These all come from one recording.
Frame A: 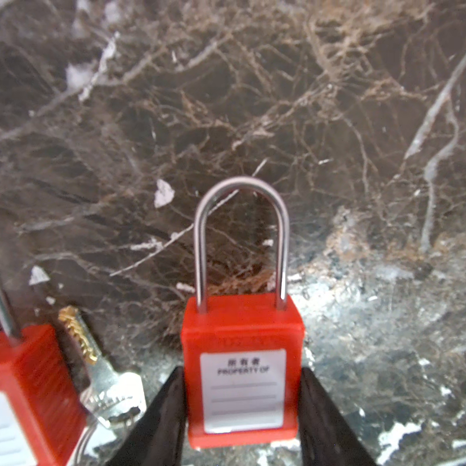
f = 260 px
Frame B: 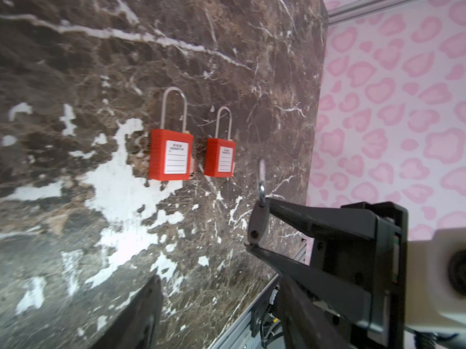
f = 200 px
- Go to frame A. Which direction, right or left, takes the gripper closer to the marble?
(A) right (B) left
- (A)
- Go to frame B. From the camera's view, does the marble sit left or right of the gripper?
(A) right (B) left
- (B)
